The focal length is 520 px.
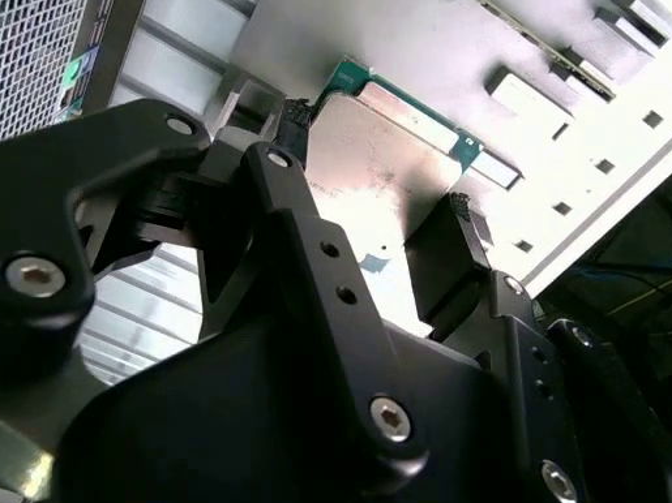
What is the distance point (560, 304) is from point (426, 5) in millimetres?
1296

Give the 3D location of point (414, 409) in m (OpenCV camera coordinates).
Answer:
(0.011, 0.022, 0.070)

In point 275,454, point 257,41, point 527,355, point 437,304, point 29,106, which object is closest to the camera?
point 275,454

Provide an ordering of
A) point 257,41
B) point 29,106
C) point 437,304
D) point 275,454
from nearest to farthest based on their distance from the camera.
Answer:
point 275,454
point 437,304
point 29,106
point 257,41

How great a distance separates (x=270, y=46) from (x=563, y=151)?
0.203 metres

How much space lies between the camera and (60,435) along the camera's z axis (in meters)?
0.059

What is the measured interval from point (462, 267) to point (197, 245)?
0.068 meters

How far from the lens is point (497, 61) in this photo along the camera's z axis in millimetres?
314

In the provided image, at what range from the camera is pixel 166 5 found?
0.306 m

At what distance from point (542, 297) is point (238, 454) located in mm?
1478

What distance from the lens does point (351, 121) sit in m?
0.140

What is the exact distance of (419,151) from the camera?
14.5 centimetres

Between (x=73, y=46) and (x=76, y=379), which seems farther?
(x=73, y=46)

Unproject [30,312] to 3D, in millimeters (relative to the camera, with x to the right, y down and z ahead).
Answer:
(-35, 7, 59)

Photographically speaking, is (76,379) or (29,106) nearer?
(76,379)

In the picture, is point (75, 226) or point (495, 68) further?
point (495, 68)

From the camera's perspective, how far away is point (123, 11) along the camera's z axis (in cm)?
29.2

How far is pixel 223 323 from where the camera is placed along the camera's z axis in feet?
0.336

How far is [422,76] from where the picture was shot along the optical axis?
321 millimetres

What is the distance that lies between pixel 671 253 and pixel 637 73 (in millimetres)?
1219

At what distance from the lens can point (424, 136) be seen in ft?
0.470

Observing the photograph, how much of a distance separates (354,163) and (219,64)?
21.5 cm

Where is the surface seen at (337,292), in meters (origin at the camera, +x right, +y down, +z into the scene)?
(0.000, 0.007, 0.084)
